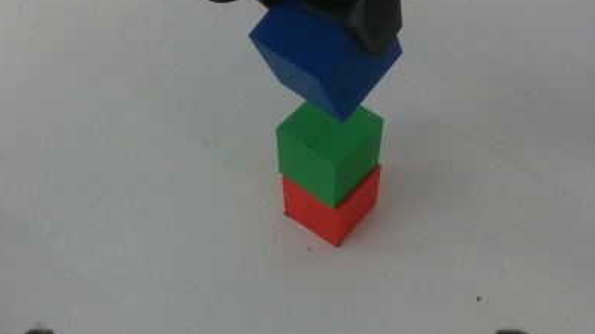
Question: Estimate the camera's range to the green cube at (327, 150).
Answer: 0.431 m

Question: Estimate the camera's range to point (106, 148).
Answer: 0.556 m

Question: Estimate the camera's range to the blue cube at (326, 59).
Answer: 0.316 m

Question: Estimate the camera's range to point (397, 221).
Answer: 0.516 m

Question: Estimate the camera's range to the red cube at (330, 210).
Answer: 0.468 m

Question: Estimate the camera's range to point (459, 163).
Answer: 0.547 m

